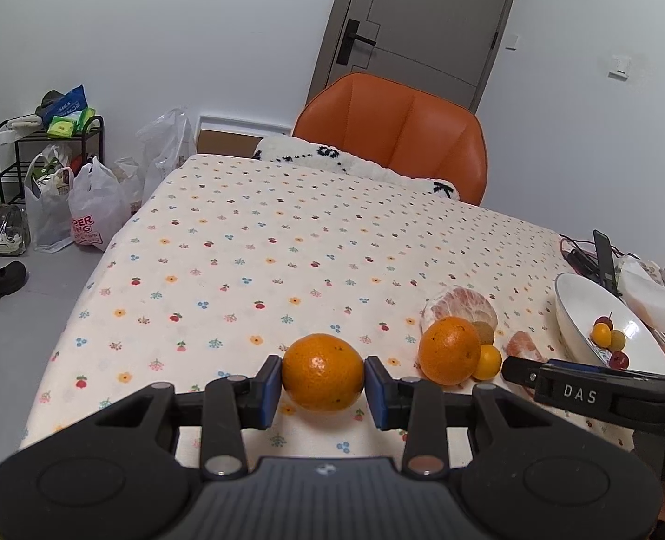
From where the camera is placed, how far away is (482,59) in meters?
1.46

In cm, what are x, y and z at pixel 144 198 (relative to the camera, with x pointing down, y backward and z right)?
(-32.3, -134.7, -82.7)

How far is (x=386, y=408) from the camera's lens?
10.4 cm

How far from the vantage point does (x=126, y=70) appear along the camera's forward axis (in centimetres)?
121.8

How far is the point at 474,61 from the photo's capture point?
4.803 feet

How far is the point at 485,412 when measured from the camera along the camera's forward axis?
3.15 inches

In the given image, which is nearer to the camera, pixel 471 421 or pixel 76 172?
pixel 471 421

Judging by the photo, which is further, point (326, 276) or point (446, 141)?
point (446, 141)

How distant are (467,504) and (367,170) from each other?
2.468 feet

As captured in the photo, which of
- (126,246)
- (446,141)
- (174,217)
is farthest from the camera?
(446,141)

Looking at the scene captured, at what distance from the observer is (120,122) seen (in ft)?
4.46

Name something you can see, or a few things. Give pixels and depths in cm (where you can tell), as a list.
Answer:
- plate [576,315]
- orange chair [394,134]: 81.9 cm

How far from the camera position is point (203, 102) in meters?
1.42

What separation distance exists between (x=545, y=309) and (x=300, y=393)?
31.8cm

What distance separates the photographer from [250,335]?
20.3cm

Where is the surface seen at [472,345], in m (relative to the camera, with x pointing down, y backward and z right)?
(0.045, -0.196, 0.085)

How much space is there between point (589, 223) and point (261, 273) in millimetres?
1206
